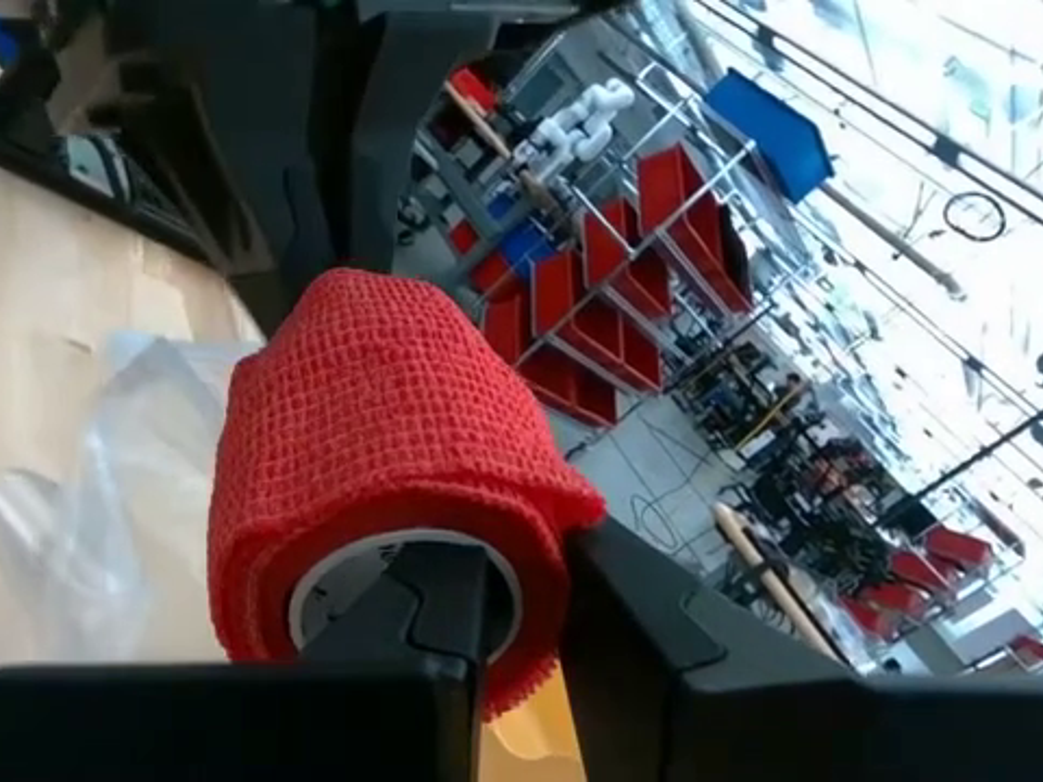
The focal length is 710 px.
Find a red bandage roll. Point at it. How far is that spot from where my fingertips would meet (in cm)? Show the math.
Where the fingertips would meet: at (522, 514), depth ≈ 10.9 cm
Red bandage roll: at (390, 448), depth ≈ 8.4 cm
Forward = object depth - fingertip depth = 8.4 - 10.9 = -2.5 cm
Right of the fingertips ≈ -1.8 cm
Down from the fingertips ≈ -1.2 cm
Straight-line distance = √(forward² + right² + down²) = √((-2.5)² + (-1.8)² + (-1.2)²) = 3.3 cm
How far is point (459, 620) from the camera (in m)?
0.065
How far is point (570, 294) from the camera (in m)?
3.107
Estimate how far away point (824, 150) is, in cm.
285.5
